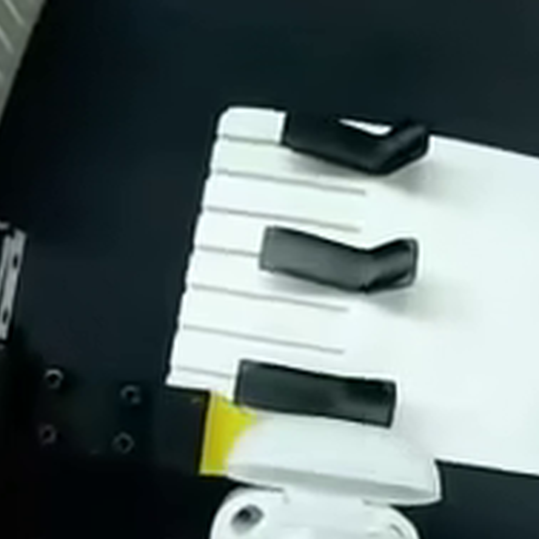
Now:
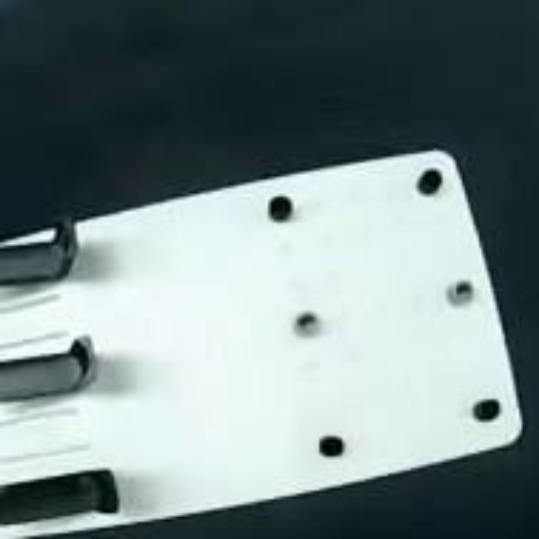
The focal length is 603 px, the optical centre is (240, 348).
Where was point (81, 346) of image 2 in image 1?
[404, 246]
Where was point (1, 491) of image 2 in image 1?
[247, 367]
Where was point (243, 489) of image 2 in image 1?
[485, 451]
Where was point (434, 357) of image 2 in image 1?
out of view
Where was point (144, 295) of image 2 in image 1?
[455, 224]
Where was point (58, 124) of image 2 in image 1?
[399, 30]
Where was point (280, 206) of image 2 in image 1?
out of view
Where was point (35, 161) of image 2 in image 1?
[367, 54]
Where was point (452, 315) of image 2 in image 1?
out of view
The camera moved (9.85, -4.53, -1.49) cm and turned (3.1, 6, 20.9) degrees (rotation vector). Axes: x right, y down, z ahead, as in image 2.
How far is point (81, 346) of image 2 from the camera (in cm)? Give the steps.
Same point in image 1: (404, 246)
Lens distortion: too large to triangulate
Estimated depth ≈ 26.7 cm
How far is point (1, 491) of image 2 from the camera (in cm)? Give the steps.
Same point in image 1: (247, 367)
Lens distortion: too large to triangulate
Estimated depth ≈ 27.1 cm
